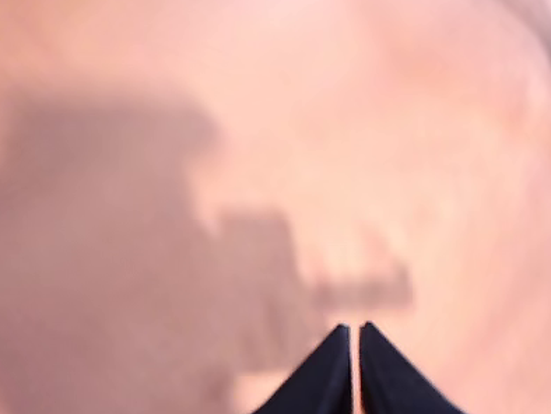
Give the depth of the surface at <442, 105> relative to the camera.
Somewhere near 30.9cm.
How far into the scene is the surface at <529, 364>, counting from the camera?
About 28.2cm from the camera.
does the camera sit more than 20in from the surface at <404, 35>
no
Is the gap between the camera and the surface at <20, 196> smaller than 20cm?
no
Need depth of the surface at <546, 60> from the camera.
Somewhere near 31.6cm.
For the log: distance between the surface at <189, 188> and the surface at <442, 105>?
About 13.0cm apart.
